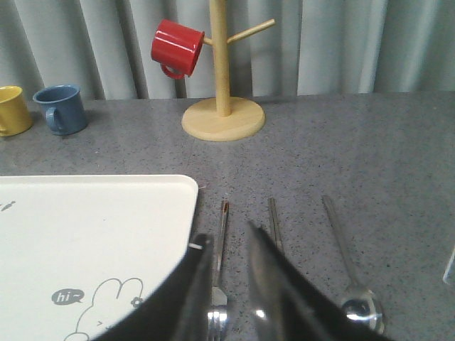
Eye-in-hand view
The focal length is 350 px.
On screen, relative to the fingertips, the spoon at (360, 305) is lower.
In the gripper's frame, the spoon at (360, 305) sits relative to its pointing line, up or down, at 167 mm down.
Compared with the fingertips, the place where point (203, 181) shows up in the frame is higher.
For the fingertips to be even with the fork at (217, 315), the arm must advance 154 mm.
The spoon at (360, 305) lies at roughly 325 mm from the camera.
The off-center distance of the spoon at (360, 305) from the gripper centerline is 121 mm right.
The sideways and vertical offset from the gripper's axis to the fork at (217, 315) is 12 mm left and 173 mm down.
